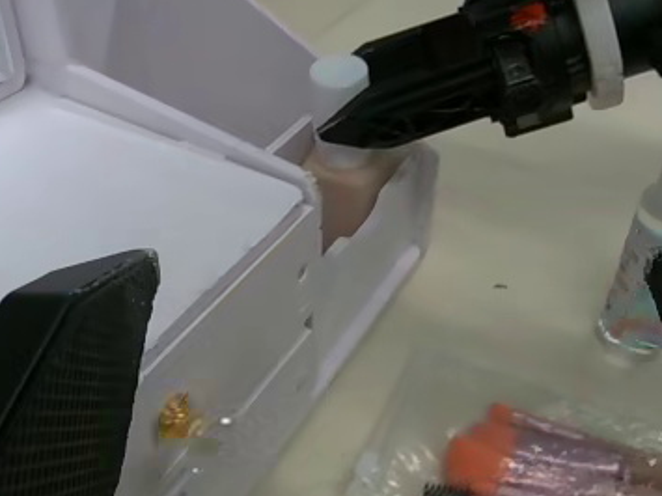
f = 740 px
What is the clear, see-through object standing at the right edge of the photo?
It is a clear bottle.
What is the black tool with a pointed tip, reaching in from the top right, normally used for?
Gripping and moving objects
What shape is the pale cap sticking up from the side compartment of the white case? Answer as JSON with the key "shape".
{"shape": "cylinder"}
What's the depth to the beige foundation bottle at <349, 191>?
about 0.321 m
